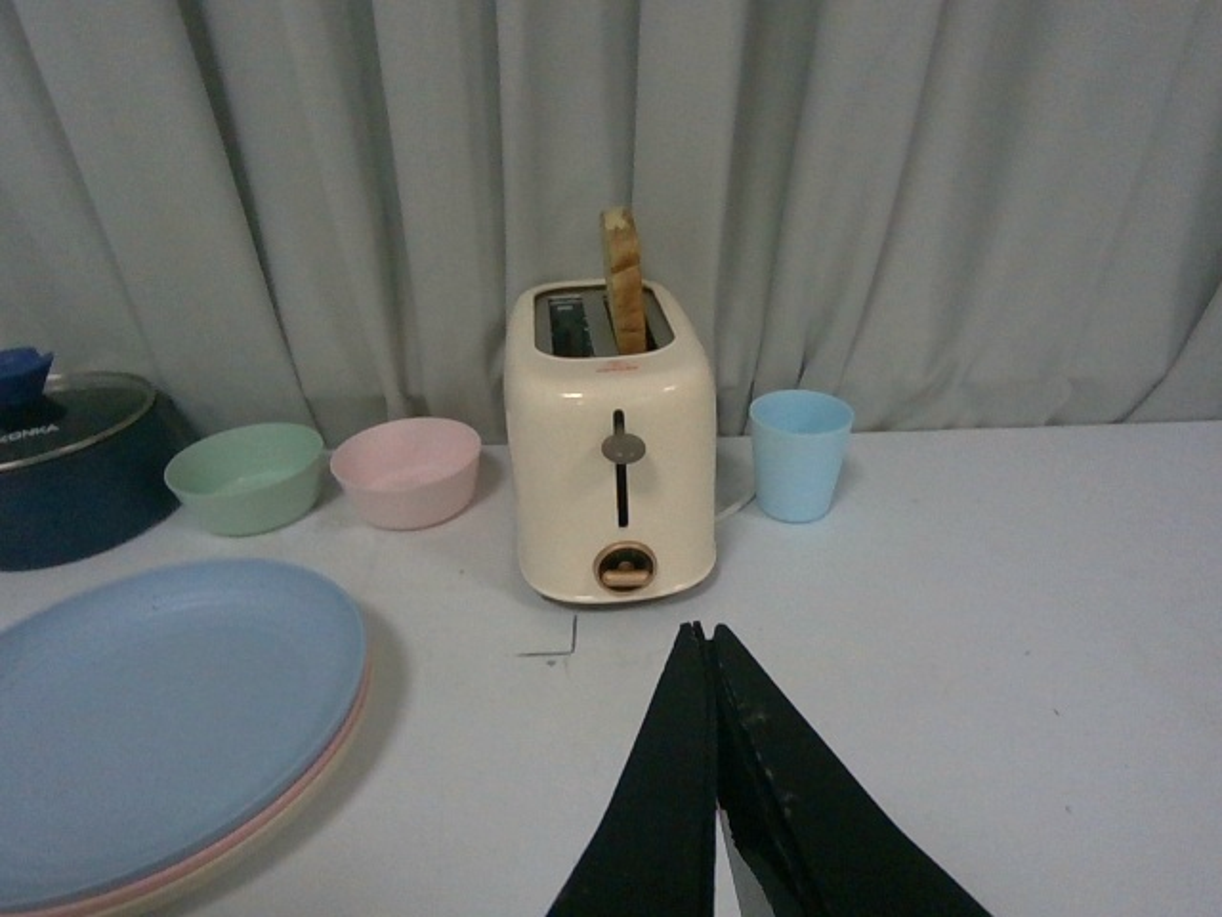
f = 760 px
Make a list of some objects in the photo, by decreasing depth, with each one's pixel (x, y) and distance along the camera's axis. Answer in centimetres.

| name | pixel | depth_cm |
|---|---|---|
| green bowl | [252, 478] | 65.7 |
| pink bowl | [396, 474] | 65.4 |
| gray curtain | [329, 214] | 58.6 |
| glass pot lid | [73, 413] | 57.9 |
| dark blue pot | [83, 463] | 54.9 |
| light blue cup | [799, 438] | 54.7 |
| bread slice | [621, 243] | 47.3 |
| blue plate | [146, 717] | 43.1 |
| cream toaster | [613, 455] | 41.5 |

